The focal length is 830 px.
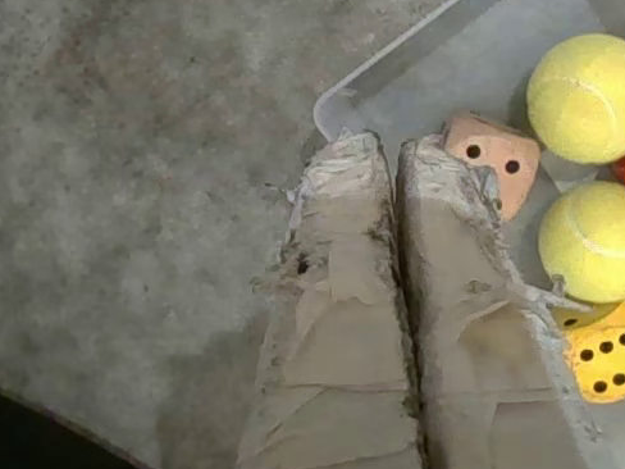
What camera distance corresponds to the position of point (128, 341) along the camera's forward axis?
51.1 centimetres

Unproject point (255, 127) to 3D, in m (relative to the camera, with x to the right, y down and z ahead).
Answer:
(-0.033, -0.061, 0.468)

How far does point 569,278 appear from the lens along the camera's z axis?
0.430 metres

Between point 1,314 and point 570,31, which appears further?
point 1,314

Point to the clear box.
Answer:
(469, 23)

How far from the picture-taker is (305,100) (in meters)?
0.463

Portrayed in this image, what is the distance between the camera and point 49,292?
50.4 cm

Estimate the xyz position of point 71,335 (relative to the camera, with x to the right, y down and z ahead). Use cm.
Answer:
(-15.0, 6.2, 51.2)

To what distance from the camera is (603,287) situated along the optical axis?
1.388ft

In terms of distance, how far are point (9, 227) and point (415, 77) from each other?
0.255 meters

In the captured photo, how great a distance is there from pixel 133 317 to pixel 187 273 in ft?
0.148

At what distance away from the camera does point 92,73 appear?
46.3 centimetres

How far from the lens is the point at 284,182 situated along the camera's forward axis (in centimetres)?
47.7

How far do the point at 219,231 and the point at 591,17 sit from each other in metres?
0.241

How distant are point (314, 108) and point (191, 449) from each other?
0.234 metres

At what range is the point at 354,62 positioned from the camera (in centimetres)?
45.5

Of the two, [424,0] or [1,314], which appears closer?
[424,0]
